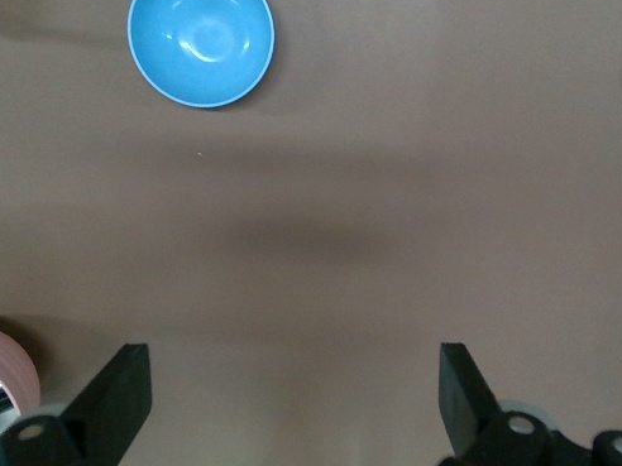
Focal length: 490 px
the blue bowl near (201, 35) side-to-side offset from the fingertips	Left 118 mm
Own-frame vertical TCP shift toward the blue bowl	Up
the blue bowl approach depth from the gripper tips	345 mm
